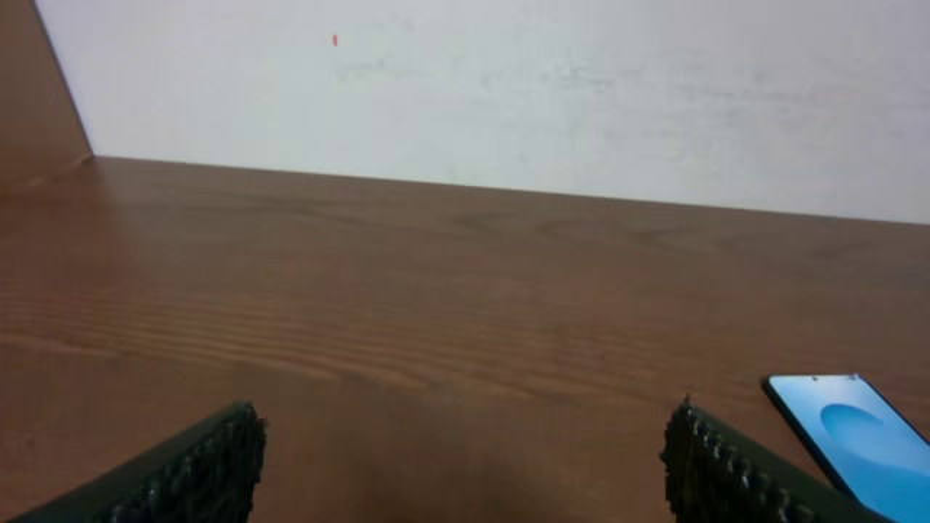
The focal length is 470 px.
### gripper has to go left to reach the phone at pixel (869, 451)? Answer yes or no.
no

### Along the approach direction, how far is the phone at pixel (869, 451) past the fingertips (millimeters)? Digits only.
136

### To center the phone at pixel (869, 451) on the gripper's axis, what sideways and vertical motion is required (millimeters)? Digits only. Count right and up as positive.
245, -157

